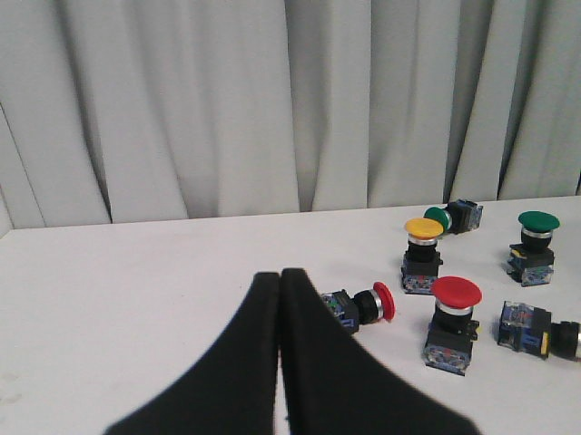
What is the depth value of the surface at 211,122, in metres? 0.61 m
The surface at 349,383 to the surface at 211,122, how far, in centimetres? 57 cm
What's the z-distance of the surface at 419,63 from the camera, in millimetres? 578 mm
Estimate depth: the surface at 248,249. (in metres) 0.57 m
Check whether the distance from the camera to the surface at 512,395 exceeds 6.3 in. yes
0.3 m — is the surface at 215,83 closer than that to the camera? no
